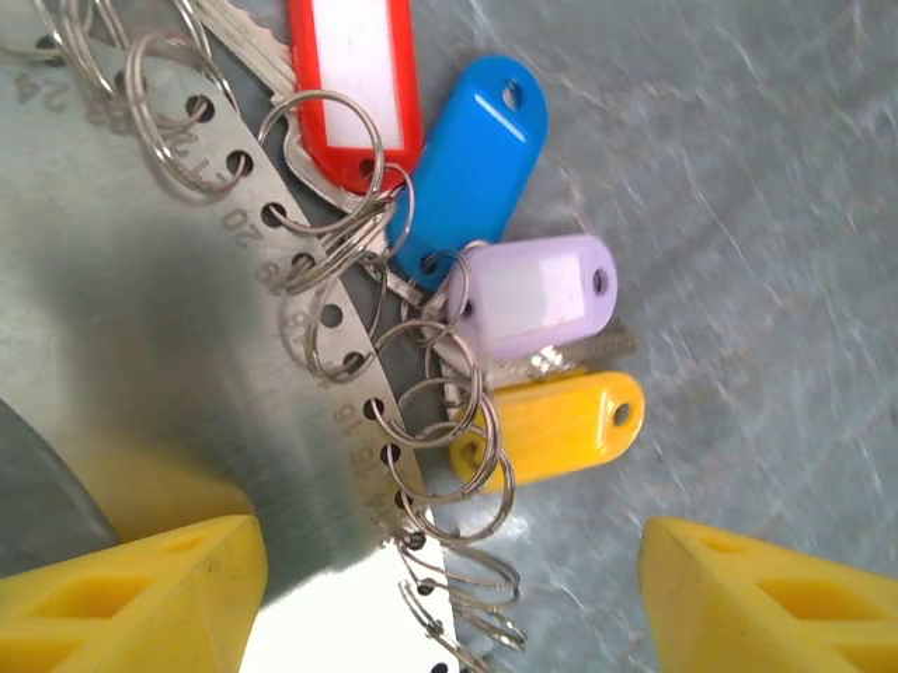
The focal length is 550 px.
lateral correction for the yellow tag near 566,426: right
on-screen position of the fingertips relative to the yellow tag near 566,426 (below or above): below
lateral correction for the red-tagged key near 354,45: left
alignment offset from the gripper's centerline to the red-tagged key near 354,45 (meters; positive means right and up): -0.017, 0.076
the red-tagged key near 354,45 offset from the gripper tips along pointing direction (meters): 0.038
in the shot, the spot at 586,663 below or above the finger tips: below
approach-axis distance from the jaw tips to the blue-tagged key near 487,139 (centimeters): 4.3
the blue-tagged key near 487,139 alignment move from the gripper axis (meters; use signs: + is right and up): 0.007, 0.060
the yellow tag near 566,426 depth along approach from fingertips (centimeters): 2.9
